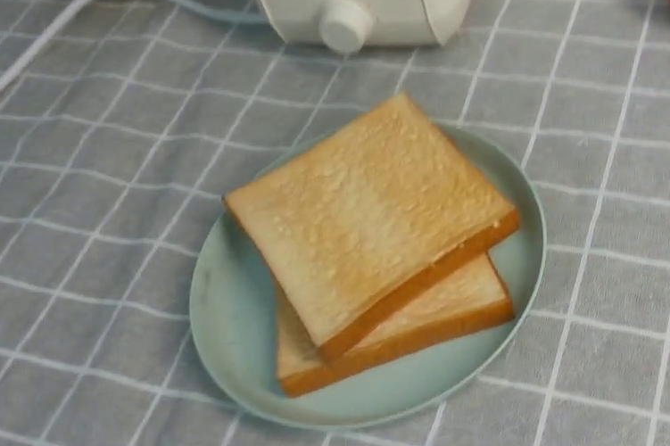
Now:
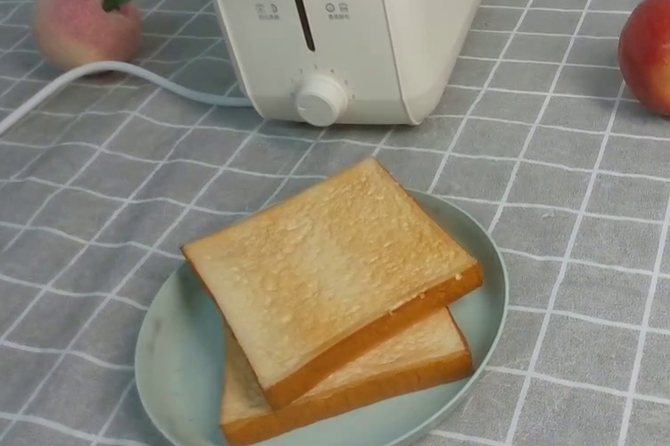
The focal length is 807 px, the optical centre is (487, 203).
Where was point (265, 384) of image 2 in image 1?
[317, 341]
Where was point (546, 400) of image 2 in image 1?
[586, 344]
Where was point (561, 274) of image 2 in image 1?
[597, 209]
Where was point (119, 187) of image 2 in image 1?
[151, 122]
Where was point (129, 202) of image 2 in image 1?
[164, 139]
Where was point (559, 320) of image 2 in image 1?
[597, 260]
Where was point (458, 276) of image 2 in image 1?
[496, 224]
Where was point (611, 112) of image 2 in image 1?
[644, 19]
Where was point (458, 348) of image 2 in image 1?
[499, 296]
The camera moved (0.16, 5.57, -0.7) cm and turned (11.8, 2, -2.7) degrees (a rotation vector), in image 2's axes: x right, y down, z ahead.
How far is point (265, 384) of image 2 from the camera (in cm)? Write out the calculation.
Match in image 1: (317, 341)
Lens distortion: small
With the camera's turn undone = (317, 341) rotated by (-11.8, -2, 2.7) degrees = (265, 513)
Shift in y = 513 − 384 = 129 px
Pixels from centre = 513 − 203 = 310 px
Depth = (focal length × move down − pixels from centre × move ahead) ÷ shift = (807 × 5.57 − 310 × (-0.7)) ÷ 129 = (4494.99 − (-217)) ÷ 129 = 4711.99 ÷ 129 = 36.5 cm
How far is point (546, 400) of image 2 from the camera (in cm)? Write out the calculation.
Match in image 1: (586, 344)
Lens distortion: small
With the camera's turn undone = (586, 344) rotated by (-11.8, -2, 2.7) degrees = (551, 528)
Shift in y = 528 − 400 = 128 px
Pixels from centre = 528 − 203 = 325 px
Depth = (focal length × move down − pixels from centre × move ahead) ÷ shift = (807 × 5.57 − 325 × (-0.7)) ÷ 128 = (4494.99 − (-227.5)) ÷ 128 = 4722.49 ÷ 128 = 36.9 cm
